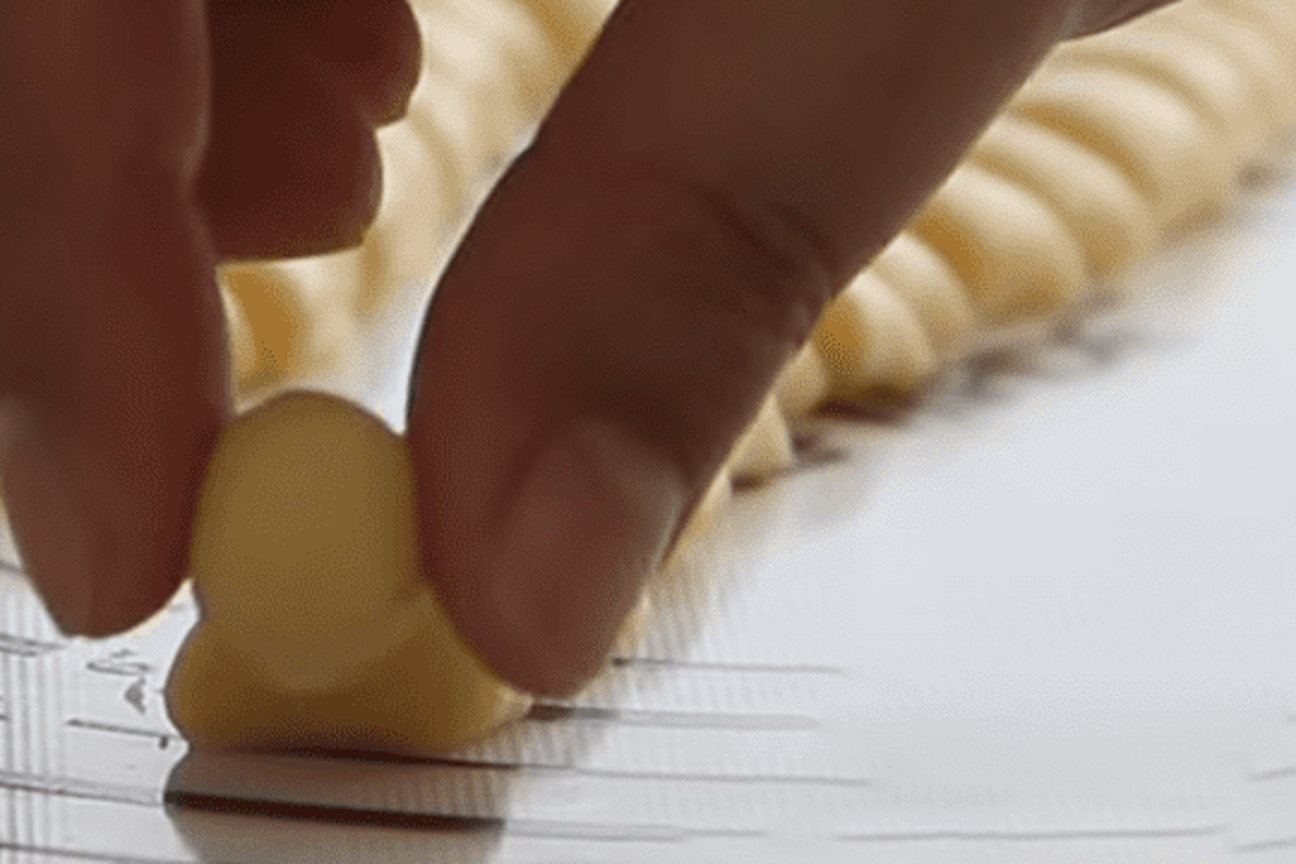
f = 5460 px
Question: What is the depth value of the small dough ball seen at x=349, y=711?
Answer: About 42.7 centimeters.

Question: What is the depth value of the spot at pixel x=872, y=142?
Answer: About 37.3 centimeters.

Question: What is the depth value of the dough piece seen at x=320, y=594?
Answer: About 40.6 centimeters.

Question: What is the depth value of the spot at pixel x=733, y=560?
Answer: About 48.8 centimeters.

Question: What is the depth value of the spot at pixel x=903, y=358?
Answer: About 55.5 centimeters.

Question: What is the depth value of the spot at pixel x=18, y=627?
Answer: About 46.0 centimeters.

